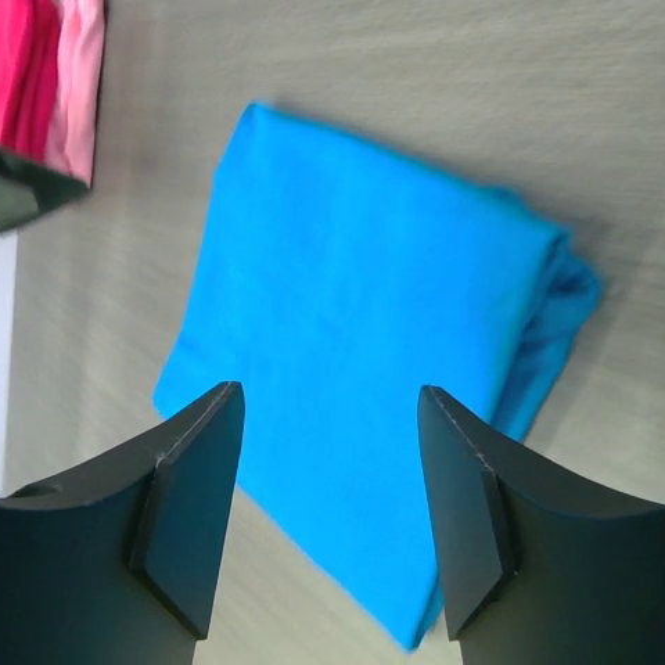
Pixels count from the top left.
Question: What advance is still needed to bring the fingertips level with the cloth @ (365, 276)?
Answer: 4.4 inches

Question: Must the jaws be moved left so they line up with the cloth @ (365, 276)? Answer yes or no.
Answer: no

